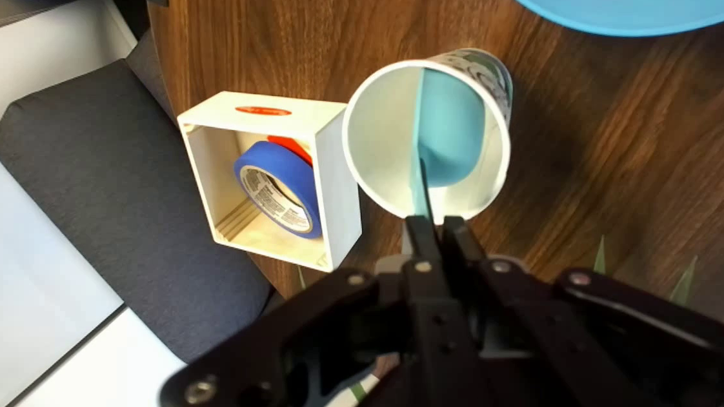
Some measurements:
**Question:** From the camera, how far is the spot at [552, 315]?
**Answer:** 10.1 cm

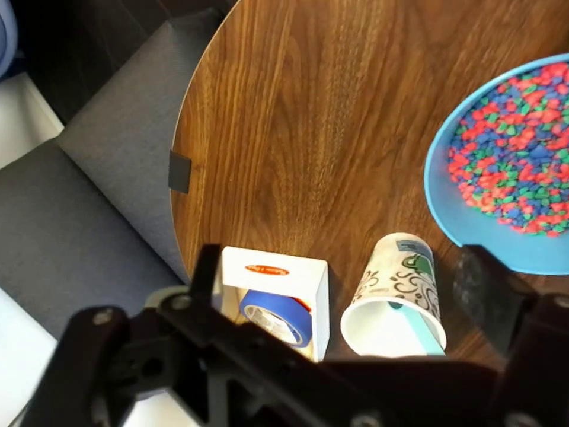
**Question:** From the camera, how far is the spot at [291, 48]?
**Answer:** 38.9 cm

